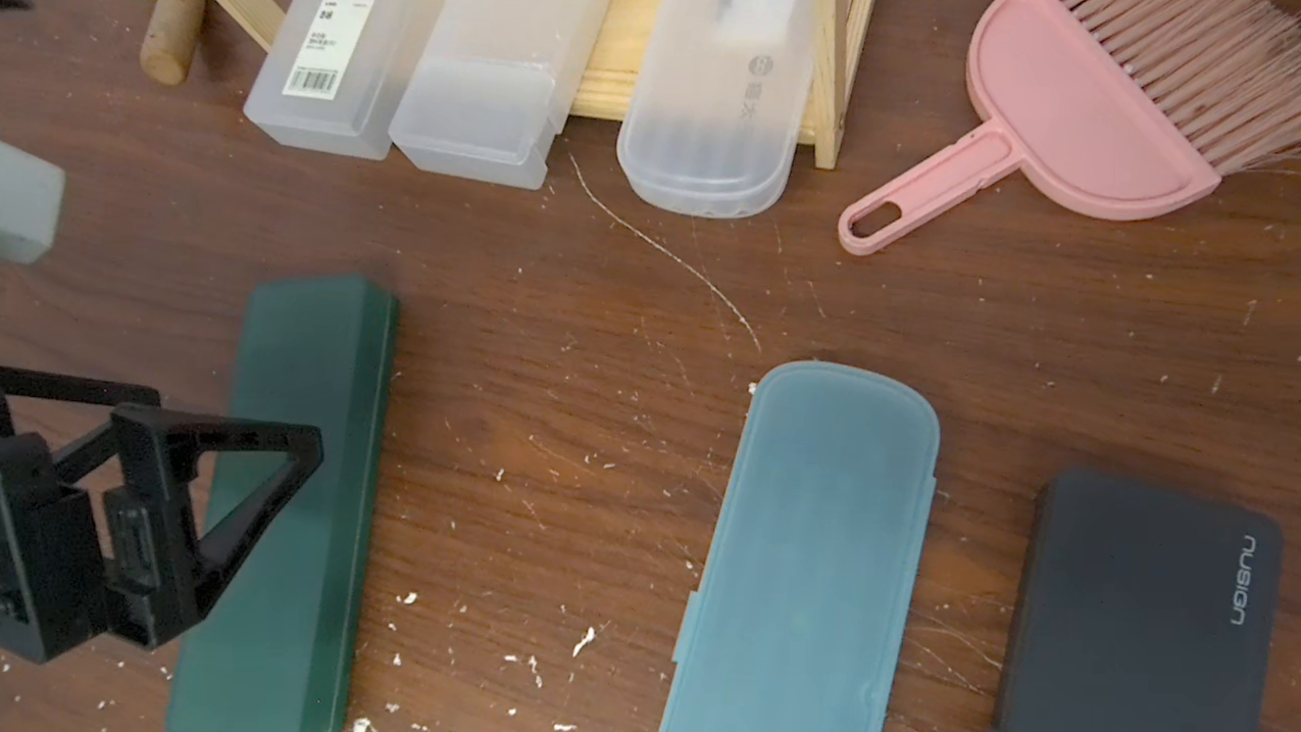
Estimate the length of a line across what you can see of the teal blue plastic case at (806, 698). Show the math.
True size ≈ 7.5 cm
Edge pixels: (678, 667), (884, 717)
Apparent size = √((884 − 678)² + (717 − 667)²) = 212 px
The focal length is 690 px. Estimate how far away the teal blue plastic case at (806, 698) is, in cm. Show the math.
Distance from the camera = focal length × true size / apparent size = 690 × 7.5 / 212 = 24.4 cm
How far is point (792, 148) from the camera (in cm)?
28.9
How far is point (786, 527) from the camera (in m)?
0.27
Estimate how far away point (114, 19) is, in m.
0.49
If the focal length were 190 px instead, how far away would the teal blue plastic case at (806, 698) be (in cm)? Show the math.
Distance from the camera = focal length × true size / apparent size = 190 × 7.5 / 212 = 6.7 cm
